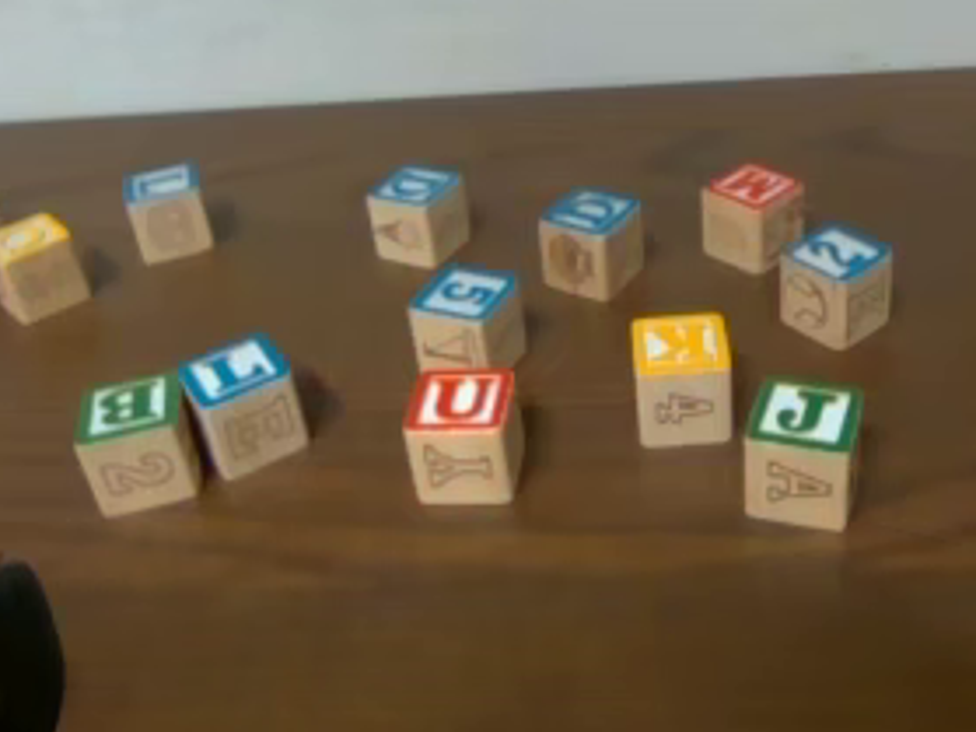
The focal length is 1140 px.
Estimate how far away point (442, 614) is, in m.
0.313
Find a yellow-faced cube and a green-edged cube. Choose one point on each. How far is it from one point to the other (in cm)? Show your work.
Yellow-faced cube: pixel (683, 366), depth ≈ 35.3 cm
Green-edged cube: pixel (131, 436), depth ≈ 34.4 cm
Offset in the image plane ≈ 17.0 cm
Depth offset = 35.3 - 34.4 = 0.9 cm
Distance = √(offset in the image plane² + depth offset²) = √(17.0² + 0.9²) = 17.0 cm
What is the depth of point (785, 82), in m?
0.613
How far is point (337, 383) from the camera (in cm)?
40.9
